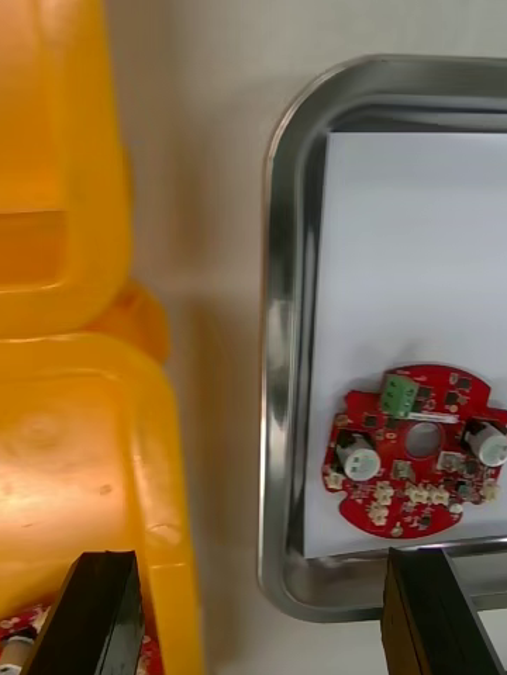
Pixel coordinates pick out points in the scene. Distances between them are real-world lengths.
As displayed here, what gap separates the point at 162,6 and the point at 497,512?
0.286 metres

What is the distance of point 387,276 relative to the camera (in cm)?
22.9

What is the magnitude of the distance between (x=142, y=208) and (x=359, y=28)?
0.103 metres

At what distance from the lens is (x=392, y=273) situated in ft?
0.752

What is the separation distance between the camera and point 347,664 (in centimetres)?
34.4

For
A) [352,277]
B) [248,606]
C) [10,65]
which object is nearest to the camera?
[10,65]

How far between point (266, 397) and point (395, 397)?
62 millimetres

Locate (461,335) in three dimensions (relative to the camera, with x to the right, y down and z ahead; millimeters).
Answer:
(93, -1, 246)

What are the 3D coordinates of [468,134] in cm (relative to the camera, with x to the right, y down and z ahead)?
(8.3, -7.8, 20.6)

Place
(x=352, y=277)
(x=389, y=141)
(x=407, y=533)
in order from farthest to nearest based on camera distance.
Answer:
(x=407, y=533), (x=352, y=277), (x=389, y=141)

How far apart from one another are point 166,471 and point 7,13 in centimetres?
15.9

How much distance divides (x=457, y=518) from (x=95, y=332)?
8.16 inches

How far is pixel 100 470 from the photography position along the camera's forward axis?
258 millimetres

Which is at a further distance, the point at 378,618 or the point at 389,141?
the point at 378,618

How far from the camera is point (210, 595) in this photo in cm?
30.6

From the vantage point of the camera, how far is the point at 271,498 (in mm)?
242

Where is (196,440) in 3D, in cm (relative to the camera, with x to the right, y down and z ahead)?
(-2.6, 4.8, 26.0)

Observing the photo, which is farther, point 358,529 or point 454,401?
point 358,529

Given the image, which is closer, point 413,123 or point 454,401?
point 413,123

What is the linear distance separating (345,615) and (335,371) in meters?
0.128

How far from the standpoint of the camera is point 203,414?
254 mm

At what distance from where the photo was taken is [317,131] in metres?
0.175

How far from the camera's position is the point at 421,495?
267 millimetres
